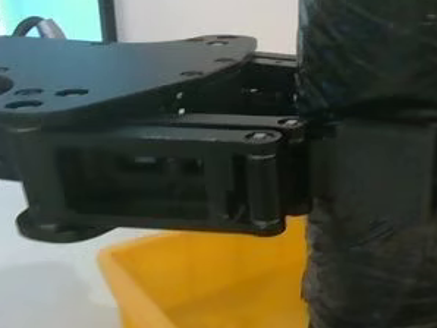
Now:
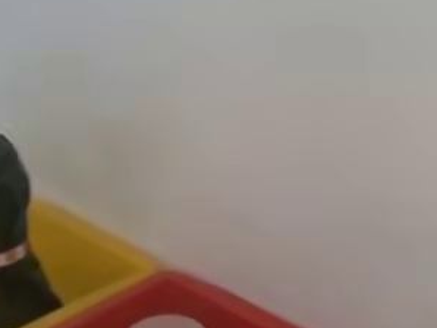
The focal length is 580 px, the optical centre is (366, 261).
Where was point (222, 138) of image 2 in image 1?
out of view
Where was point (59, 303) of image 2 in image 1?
hidden
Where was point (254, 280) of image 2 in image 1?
out of view
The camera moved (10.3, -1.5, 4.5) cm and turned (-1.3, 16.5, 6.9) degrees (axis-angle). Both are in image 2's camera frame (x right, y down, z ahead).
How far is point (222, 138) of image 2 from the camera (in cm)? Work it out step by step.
Match in image 1: out of view, so can't triangulate
Depth ≈ 36.7 cm
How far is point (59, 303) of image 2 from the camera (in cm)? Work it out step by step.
Match in image 1: hidden, so can't triangulate
Depth ≈ 42.6 cm
